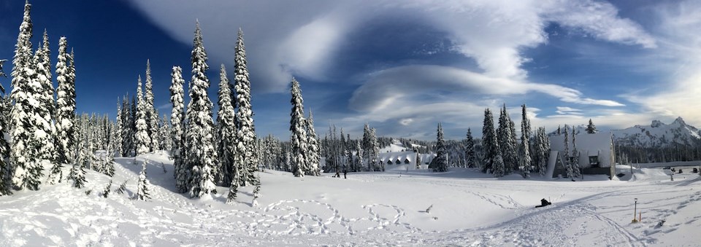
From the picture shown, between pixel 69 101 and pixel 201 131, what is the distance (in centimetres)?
1814

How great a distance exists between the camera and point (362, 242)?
18.5m

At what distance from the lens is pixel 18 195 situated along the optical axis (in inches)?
779

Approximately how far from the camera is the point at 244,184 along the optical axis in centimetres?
3419

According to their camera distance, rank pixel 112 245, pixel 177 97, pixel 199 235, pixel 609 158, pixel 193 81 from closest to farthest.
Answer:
pixel 112 245 → pixel 199 235 → pixel 193 81 → pixel 177 97 → pixel 609 158

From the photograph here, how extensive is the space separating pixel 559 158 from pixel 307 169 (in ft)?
179

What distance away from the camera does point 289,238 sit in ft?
65.3

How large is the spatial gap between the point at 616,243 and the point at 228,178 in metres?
30.5

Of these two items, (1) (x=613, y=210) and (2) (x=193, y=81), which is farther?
(2) (x=193, y=81)

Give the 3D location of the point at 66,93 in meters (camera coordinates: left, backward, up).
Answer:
(29.45, -36.06, 3.10)

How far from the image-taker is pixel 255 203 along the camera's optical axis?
28109 millimetres

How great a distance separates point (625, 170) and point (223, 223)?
86159 millimetres

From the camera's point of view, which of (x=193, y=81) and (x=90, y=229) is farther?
(x=193, y=81)

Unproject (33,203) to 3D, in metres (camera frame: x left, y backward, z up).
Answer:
(15.59, -17.11, -3.95)

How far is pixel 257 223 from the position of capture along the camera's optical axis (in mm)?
23938

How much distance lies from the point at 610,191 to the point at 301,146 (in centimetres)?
3779

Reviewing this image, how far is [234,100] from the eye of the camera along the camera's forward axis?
36.8m

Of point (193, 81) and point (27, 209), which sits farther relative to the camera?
point (193, 81)

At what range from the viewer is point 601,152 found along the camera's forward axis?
71812 millimetres

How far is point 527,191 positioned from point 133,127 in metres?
66.6

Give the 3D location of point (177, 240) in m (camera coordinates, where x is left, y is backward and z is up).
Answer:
(8.40, -16.88, -5.66)

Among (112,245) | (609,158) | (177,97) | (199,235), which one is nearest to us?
(112,245)

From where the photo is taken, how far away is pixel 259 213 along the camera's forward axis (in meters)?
26.2
